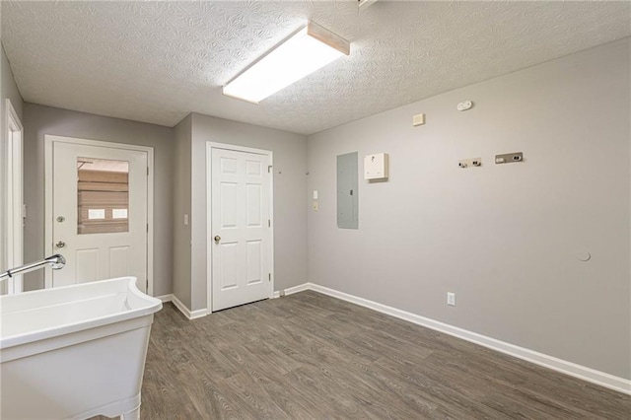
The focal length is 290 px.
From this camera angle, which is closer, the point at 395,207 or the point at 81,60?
the point at 81,60

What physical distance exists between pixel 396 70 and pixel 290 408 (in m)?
2.69

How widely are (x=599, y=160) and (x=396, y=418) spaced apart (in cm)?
232

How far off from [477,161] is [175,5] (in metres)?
2.65

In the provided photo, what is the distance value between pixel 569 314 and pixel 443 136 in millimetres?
1848

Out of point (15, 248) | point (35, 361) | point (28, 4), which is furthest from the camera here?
point (15, 248)

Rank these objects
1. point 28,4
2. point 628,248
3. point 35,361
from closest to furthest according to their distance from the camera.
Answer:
1. point 35,361
2. point 28,4
3. point 628,248

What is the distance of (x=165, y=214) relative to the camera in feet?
13.2

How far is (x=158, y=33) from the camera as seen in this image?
1887 millimetres

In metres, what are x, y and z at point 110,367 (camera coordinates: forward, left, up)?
(1.28, 0.92, -0.70)

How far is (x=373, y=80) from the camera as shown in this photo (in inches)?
103

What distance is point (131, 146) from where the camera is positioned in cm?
374

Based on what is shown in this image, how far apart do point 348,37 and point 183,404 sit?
8.93 ft

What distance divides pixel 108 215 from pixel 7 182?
4.34ft

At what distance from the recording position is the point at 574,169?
7.23 ft

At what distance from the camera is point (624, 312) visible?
2.01 m

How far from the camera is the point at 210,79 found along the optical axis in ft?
8.41

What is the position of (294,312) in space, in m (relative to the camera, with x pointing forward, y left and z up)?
(3.59, 0.27, -1.28)

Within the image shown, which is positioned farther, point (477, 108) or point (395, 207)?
point (395, 207)

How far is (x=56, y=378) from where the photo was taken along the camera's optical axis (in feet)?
3.81

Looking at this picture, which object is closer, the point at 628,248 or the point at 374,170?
the point at 628,248

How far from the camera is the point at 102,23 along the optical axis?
1.79 meters

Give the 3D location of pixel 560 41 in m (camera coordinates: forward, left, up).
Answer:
(2.03, -1.74, 1.19)
